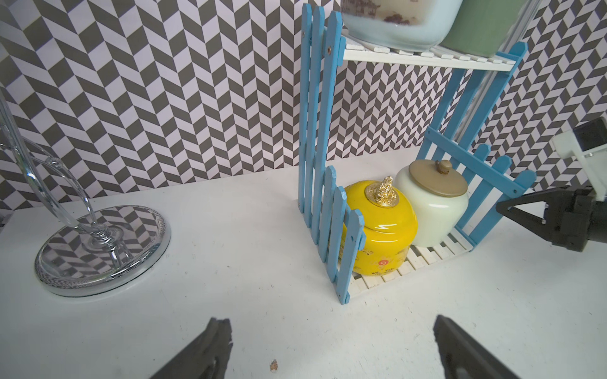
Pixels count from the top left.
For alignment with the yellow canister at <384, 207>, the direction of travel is right.
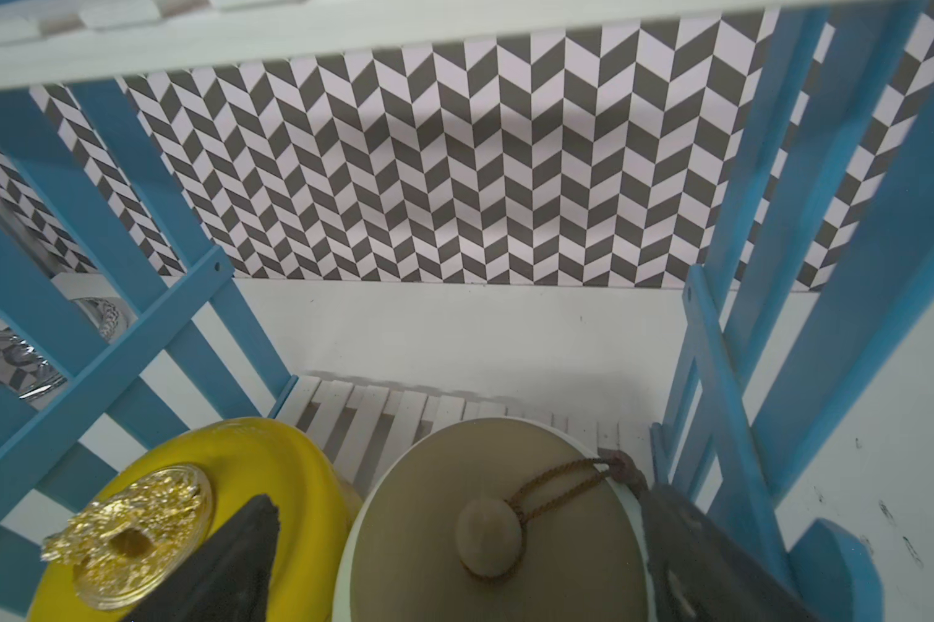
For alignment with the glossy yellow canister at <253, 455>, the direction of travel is left.
